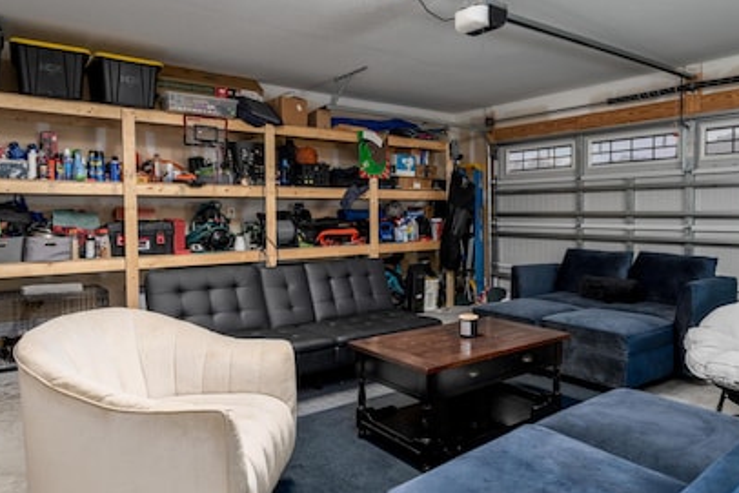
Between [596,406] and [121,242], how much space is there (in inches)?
157

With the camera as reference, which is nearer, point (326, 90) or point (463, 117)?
point (326, 90)

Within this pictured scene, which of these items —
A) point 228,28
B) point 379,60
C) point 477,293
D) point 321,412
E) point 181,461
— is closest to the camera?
point 181,461

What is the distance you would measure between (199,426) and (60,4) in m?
3.32

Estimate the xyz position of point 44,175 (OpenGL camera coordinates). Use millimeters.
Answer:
(-2569, 576, -4447)

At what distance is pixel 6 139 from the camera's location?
15.4 ft

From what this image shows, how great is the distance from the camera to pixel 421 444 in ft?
8.40

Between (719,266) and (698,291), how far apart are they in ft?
4.87

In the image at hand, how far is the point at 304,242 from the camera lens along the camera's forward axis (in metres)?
5.57

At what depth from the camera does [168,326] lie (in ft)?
8.24

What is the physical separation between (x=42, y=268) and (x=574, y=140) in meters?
5.27

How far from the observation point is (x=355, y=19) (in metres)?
3.76

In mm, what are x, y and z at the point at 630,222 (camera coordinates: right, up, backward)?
(2715, 249, -5289)

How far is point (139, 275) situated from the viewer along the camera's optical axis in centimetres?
476

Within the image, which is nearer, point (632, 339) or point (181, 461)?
point (181, 461)

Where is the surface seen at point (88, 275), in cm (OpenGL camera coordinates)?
(-254, -25, -508)

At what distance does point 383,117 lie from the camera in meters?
6.77

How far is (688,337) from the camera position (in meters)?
2.81

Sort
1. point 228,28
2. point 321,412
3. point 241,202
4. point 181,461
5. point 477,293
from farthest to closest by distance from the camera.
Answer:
point 477,293, point 241,202, point 228,28, point 321,412, point 181,461

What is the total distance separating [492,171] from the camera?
22.5 feet

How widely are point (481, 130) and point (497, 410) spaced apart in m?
4.75

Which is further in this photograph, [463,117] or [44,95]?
[463,117]

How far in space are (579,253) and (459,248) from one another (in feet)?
5.88
